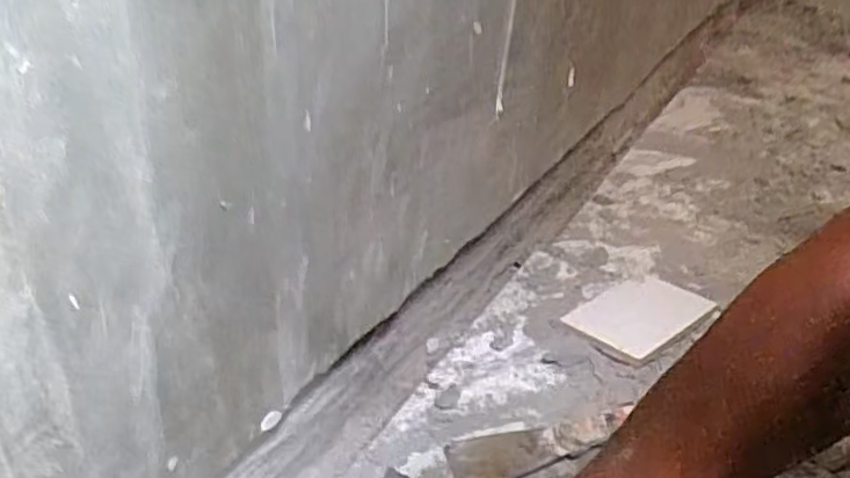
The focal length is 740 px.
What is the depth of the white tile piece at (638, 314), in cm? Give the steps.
Endpoints: (561, 321), (716, 304)
Actual size ≈ 15.1 cm
Size in pixels = √((716 - 561)² + (321 - 304)²) = 156 px
Depth = focal length · actual size / size in pixels = 740 · 15.1 / 156 = 71.6 cm
